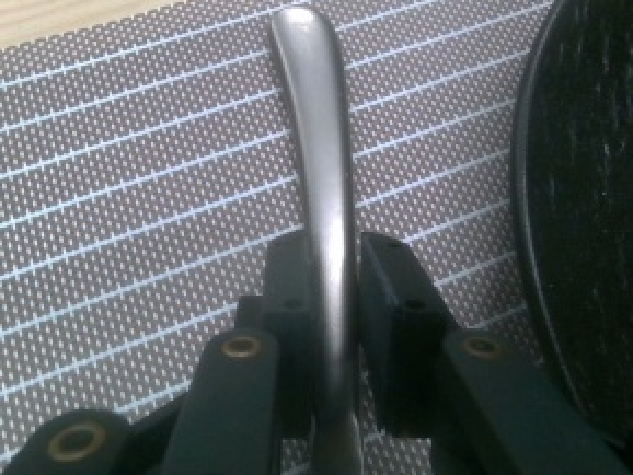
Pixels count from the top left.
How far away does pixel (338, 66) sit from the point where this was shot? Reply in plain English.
From where the picture was taken, pixel (338, 66) is about 11.5 cm away.
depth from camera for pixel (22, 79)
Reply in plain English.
The camera is separated from pixel (22, 79) by 11.9 cm.
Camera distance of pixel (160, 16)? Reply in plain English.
Measured from the camera, pixel (160, 16) is 12.9 cm away.
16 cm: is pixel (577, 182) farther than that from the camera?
no
